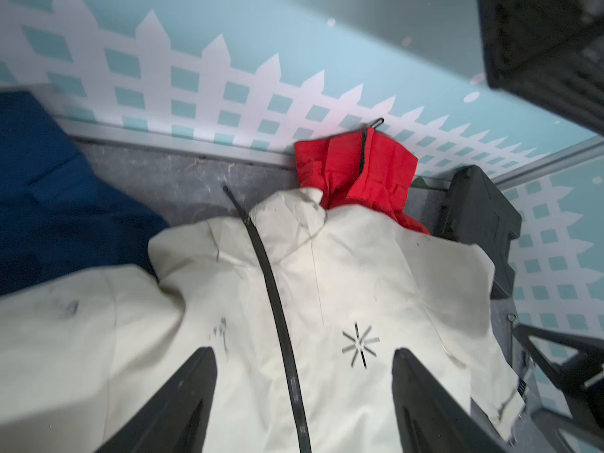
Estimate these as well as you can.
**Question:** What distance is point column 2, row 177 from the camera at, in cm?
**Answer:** It's 23.3cm away.

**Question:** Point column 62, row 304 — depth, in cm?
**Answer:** I'd say 16.4cm.

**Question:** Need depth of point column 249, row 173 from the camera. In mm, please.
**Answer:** I'd estimate 402mm.

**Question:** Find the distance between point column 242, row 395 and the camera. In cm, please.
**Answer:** It's roughly 24.1cm from the lens.

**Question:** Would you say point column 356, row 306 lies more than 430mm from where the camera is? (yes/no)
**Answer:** No.

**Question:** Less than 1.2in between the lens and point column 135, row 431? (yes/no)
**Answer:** No.

